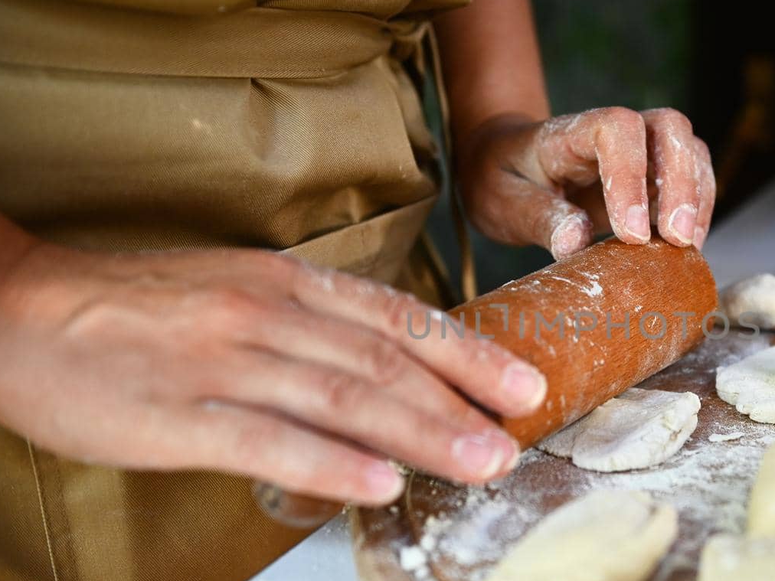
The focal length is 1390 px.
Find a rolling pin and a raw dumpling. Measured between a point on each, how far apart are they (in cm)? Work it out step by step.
Rolling pin: at (573, 337), depth ≈ 50.8 cm
Raw dumpling: at (578, 558), depth ≈ 41.3 cm
Gap in the image plane ≈ 6.5 cm
Depth gap = 50.8 - 41.3 = 9.5 cm
Distance = √(gap in the image plane² + depth gap²) = √(6.5² + 9.5²) = 11.5 cm
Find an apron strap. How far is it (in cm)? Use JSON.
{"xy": [451, 181], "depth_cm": 68.2}
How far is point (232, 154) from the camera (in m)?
0.509
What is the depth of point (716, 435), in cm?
51.8
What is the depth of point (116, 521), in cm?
50.5
